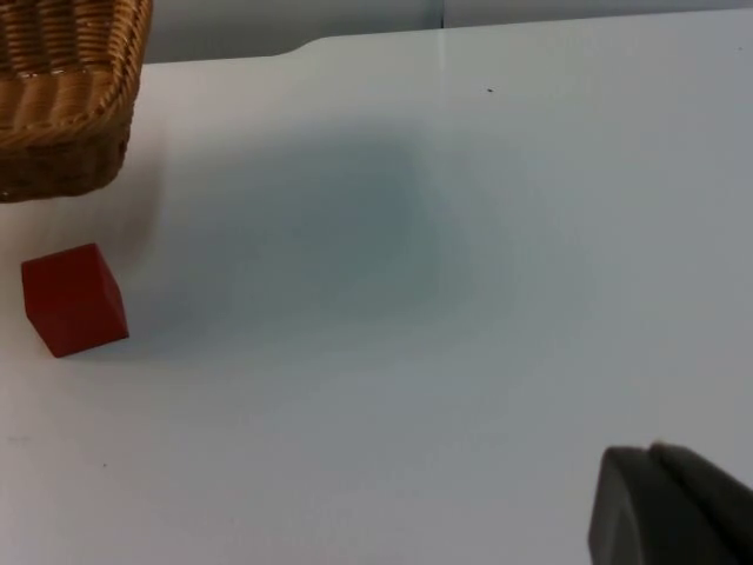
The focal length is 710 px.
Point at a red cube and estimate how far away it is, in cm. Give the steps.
Location: (72, 293)
Endpoints: (59, 253), (86, 348)
Apparent size = √((86 - 59)² + (348 - 253)²) = 99 px
Actual size ≈ 6.6 cm
Distance = focal length × actual size / apparent size = 710 × 6.6 / 99 = 47.3 cm
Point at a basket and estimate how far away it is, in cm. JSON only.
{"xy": [72, 53], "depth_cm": 56.0}
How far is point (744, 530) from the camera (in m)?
0.093
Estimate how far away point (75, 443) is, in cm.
44.7
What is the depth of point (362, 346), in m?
0.484
